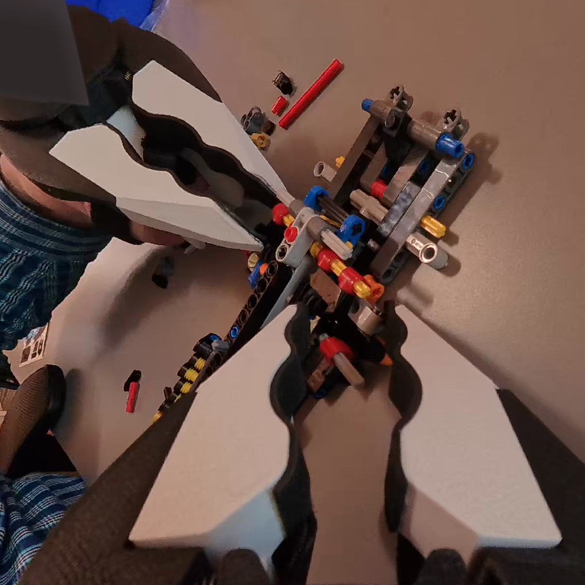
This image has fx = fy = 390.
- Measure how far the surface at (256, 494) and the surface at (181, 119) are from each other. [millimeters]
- It comes to 181mm.
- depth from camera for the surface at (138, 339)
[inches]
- The surface at (138, 339) sits about 13.6in away.
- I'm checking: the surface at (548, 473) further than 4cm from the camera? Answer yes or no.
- Yes
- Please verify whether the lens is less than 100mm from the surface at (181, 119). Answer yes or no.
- No
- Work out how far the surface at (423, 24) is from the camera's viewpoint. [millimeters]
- Somewhere near 186mm.
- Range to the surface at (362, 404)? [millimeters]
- The depth is 150mm.
